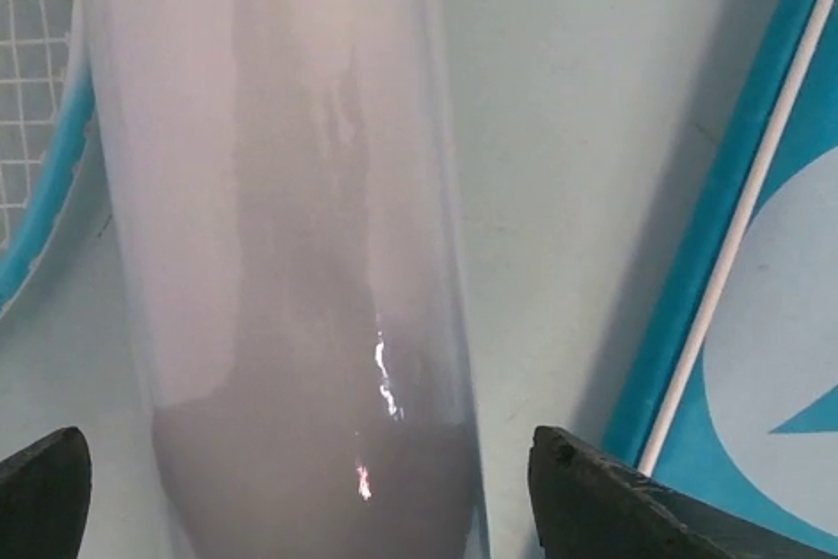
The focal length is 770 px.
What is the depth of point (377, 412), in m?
0.130
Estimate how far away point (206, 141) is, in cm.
12.4
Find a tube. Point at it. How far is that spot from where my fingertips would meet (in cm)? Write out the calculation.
Where the fingertips would meet: at (308, 443), depth ~ 14.9 cm
Tube: at (263, 22), depth ~ 12.2 cm
Forward = object depth - fingertip depth = 12.2 - 14.9 = -2.7 cm
Right of the fingertips ~ -0.7 cm
Down from the fingertips ~ -7.1 cm
Straight-line distance = sqrt(forward**2 + right**2 + down**2) = sqrt((-2.7)**2 + (-0.7)**2 + (-7.1)**2) = 7.6 cm
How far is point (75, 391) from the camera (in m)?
0.189
